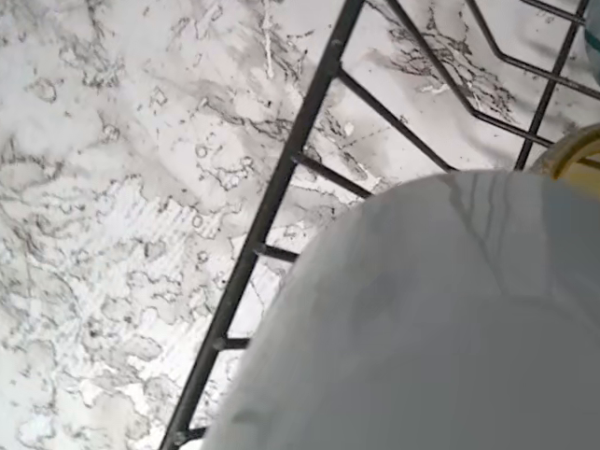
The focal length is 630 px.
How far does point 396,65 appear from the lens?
0.969 ft

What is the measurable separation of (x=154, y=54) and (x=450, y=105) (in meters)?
0.144

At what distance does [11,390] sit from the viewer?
0.342 meters

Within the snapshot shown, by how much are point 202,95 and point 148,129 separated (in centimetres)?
3.0

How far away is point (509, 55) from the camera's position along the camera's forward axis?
0.911 feet

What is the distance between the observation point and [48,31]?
356 millimetres

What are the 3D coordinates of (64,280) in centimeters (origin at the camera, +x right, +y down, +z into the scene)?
(-10.4, 2.6, 33.9)

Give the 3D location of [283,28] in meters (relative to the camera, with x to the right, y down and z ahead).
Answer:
(-0.004, -0.087, 0.316)

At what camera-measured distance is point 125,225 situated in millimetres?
332

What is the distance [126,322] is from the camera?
1.072ft

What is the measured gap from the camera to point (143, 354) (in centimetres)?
32.2

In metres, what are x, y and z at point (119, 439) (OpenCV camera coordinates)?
(-0.078, 0.094, 0.321)

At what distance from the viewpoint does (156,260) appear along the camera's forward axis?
1.066 feet

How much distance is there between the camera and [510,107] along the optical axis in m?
0.275
